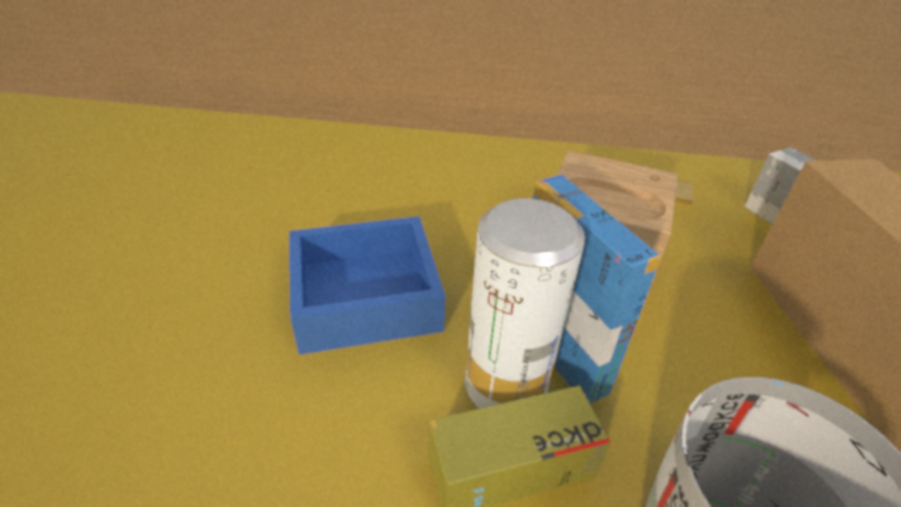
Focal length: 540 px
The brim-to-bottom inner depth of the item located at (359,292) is 3 cm.
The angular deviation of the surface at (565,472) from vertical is 0 degrees.
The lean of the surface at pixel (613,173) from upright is 90 degrees.
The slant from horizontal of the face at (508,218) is 0 degrees.
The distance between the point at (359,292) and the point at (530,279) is 18 cm.
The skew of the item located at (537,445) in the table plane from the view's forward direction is 73 degrees.
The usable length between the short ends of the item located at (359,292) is 9 cm.
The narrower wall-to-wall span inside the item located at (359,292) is 8 cm.
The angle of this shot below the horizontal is 40 degrees.
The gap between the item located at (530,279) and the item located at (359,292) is 4 cm.
